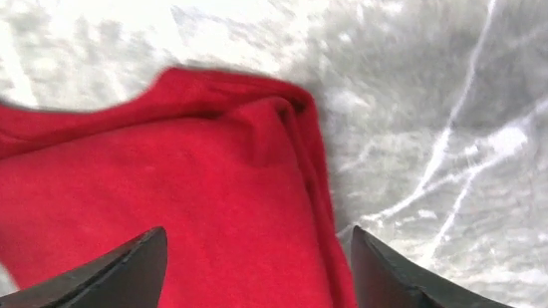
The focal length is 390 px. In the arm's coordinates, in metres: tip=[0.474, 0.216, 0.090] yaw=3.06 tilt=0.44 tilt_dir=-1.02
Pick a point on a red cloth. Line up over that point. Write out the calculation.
Red cloth: at (213, 157)
Spot straight below the gripper: (290, 173)
Offset right in the image ≈ -0.039 m
Offset up in the image ≈ 0.005 m
Image right, in the arm's axes = (cos(yaw), sin(yaw)) = (cos(3.06), sin(3.06)) = (-0.997, 0.082)
Image up, in the arm's axes = (-sin(yaw), cos(yaw)) = (-0.082, -0.997)
Move = offset right * image right + offset up * image up = -0.039 * (-0.997, 0.082) + 0.005 * (-0.082, -0.997) = (0.038, -0.008) m
Target = tip + move = (0.474, 0.216) + (0.038, -0.008) = (0.512, 0.208) m
Distance to move = sqrt(0.038^2 + (-0.008)^2) = 0.039 m
Already lined up (within 0.02 m)? 0.039 >= 0.02, so no
